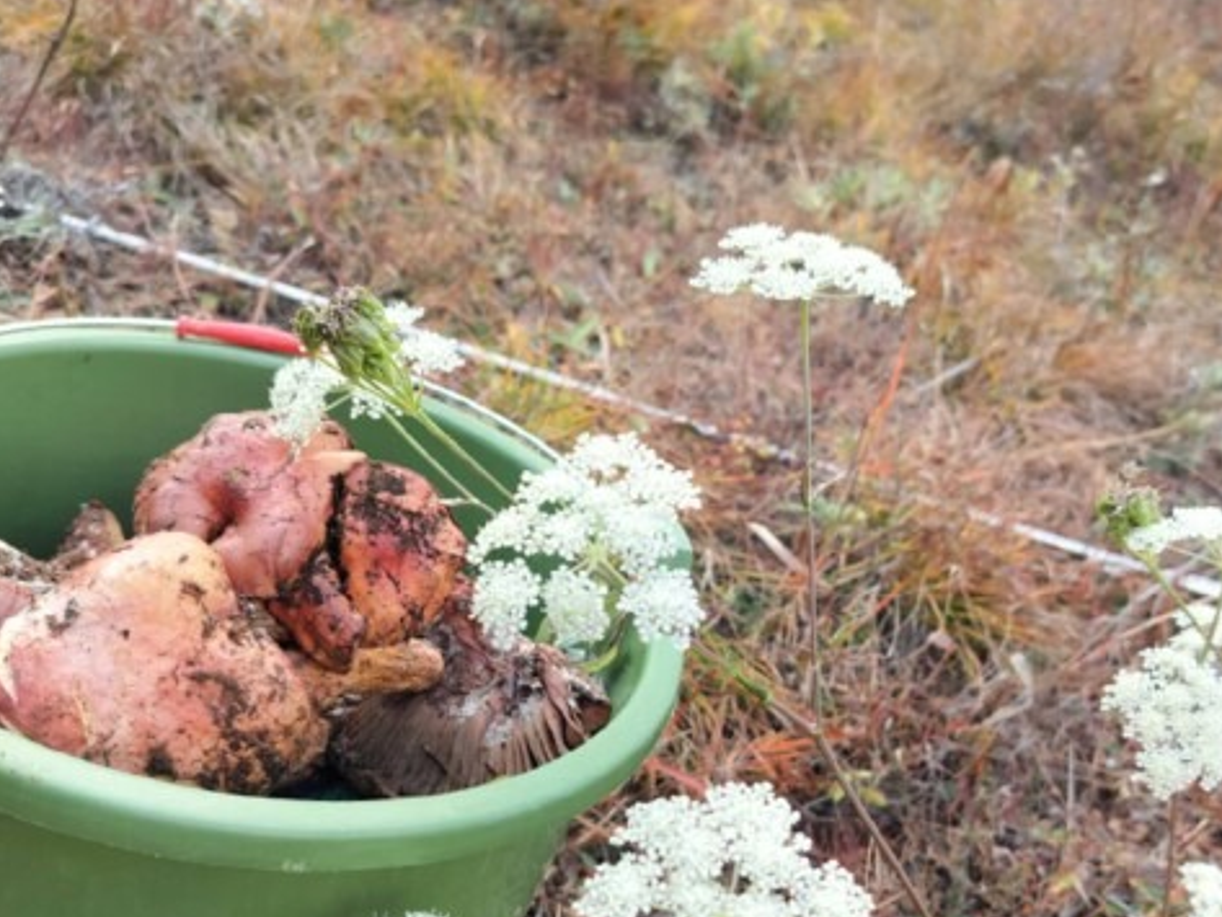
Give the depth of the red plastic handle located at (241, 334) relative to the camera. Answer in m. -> Measured from the camera, the red plastic handle located at (241, 334) is 0.96 m away.
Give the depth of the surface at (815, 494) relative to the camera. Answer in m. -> Measured from the camera, the surface at (815, 494) is 1.35 m away.
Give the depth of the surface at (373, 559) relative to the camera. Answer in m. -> Measured from the camera, the surface at (373, 559) is 0.90 m away.
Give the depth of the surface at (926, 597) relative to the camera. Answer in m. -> Measured from the camera, the surface at (926, 597) is 1.33 m away.
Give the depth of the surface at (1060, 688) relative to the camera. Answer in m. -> Measured from the camera, the surface at (1060, 688) is 1.33 m away.
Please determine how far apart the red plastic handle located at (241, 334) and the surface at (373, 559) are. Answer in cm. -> As the crow flies, the red plastic handle located at (241, 334) to the surface at (373, 559) is 14 cm.
